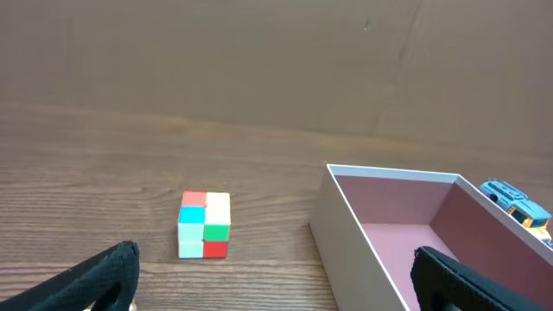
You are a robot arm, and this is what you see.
Query: What's the forward offset of the cube located at (204, 214) from the fingertips along the tool axis (centimeters)? Return JSON.
Result: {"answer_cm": 15.4}
Query: Compute the lateral displacement of the cube located at (204, 214) from the center of the fingertips. Use centimeters. Return JSON. Use signs: + is right.
Result: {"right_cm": -7.3}
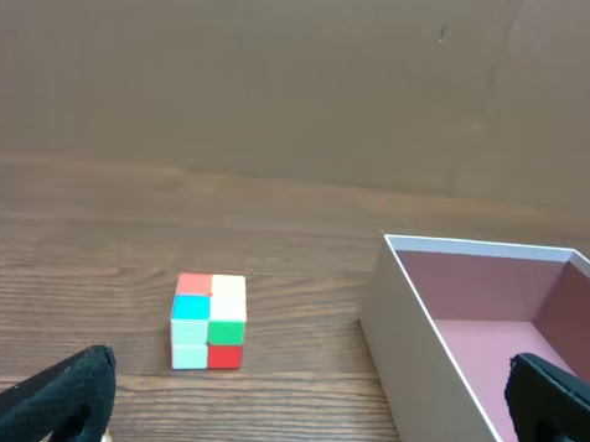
Query: What's the forward offset of the cube located at (208, 303) from the fingertips along the tool axis (centimeters)? Return JSON.
Result: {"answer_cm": 15.7}
Query: Compute the lateral displacement of the cube located at (208, 303) from the center of the fingertips. Use centimeters. Return JSON. Use signs: + is right.
Result: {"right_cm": -7.4}
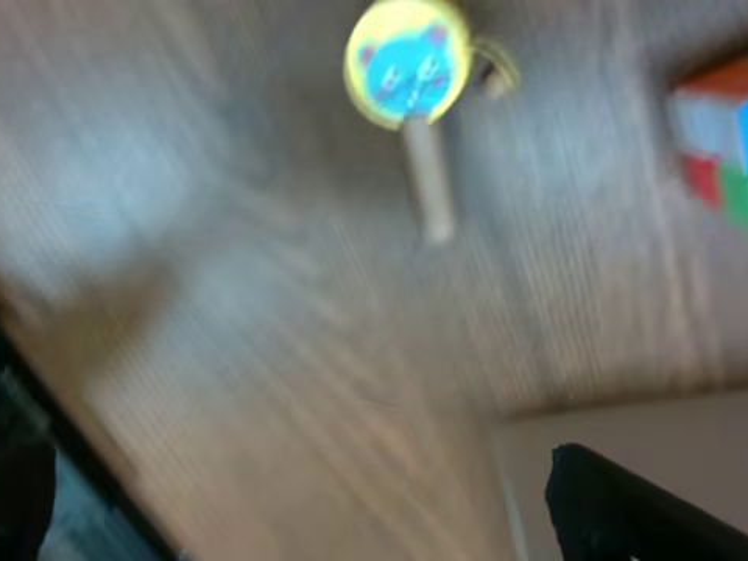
Query: What's the forward offset of the cube located at (737, 103) from the fingertips along the tool axis (centimeters)? Return JSON.
Result: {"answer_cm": 10.1}
Query: Compute the lateral displacement of the cube located at (737, 103) from the center of the fingertips. Use centimeters. Return JSON. Count right as positive.
Result: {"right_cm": 14.0}
